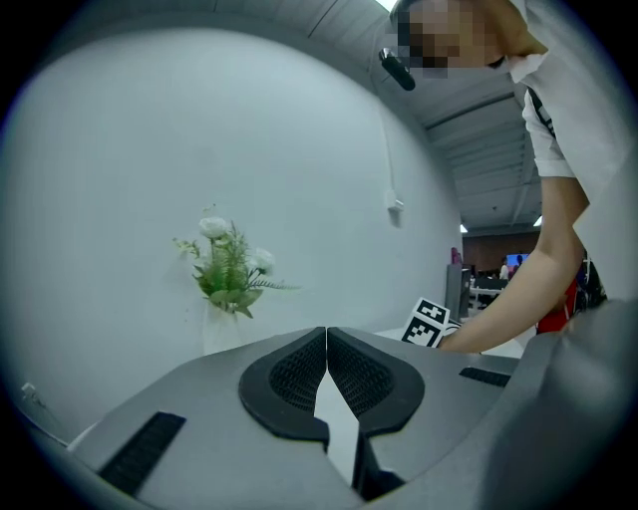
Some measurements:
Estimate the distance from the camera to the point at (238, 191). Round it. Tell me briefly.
The camera is 13 inches from the point at (238, 191).
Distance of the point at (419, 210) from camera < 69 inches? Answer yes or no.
yes
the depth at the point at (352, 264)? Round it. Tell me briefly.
Depth: 21 inches.
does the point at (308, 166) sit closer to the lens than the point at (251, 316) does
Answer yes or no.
no
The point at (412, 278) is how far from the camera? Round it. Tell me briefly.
It's roughly 31 inches from the lens.
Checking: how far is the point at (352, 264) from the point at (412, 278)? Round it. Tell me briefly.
The distance is about 19 inches.
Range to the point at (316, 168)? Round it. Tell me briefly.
Approximately 18 inches.
